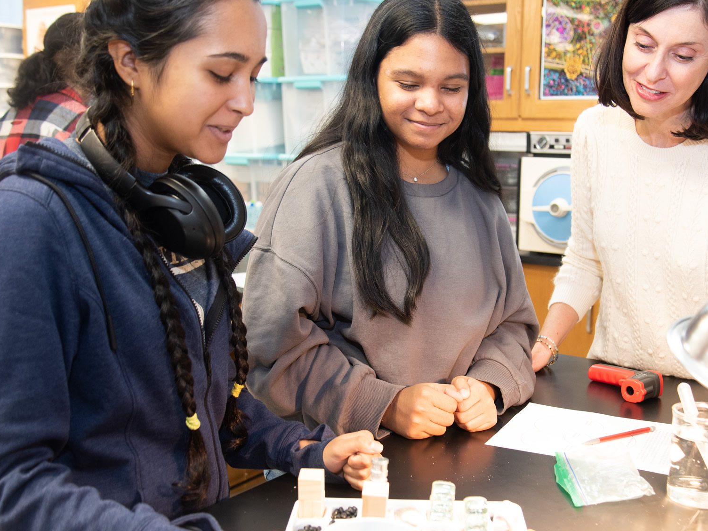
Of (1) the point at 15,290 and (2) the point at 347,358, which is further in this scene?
(2) the point at 347,358

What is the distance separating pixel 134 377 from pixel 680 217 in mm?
1135

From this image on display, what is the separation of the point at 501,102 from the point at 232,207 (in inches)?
91.0

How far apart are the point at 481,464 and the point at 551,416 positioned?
0.24 metres

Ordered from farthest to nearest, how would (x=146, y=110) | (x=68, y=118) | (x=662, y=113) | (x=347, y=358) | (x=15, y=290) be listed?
(x=68, y=118)
(x=662, y=113)
(x=347, y=358)
(x=146, y=110)
(x=15, y=290)

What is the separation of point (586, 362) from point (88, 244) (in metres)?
1.09

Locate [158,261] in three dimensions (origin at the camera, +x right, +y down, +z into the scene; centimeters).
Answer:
(-22, 0, 86)

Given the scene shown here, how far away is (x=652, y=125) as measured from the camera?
1.54 meters

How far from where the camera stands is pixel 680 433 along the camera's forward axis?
93cm

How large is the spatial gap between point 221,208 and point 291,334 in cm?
27

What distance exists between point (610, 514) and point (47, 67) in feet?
8.03

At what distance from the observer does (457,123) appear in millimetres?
1269

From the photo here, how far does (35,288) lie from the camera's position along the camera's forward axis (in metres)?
0.72

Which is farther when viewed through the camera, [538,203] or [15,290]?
[538,203]

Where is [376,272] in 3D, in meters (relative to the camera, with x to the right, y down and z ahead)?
(0.04, 0.01, 1.21)

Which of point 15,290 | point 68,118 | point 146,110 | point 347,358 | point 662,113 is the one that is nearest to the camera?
point 15,290

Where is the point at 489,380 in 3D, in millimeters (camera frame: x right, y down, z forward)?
(233, 197, 1238)

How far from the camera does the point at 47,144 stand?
788 mm

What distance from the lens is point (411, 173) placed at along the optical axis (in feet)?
4.41

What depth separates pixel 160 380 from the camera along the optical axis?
2.81 ft

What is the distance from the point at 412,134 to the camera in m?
1.25

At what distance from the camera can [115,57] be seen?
34.0 inches
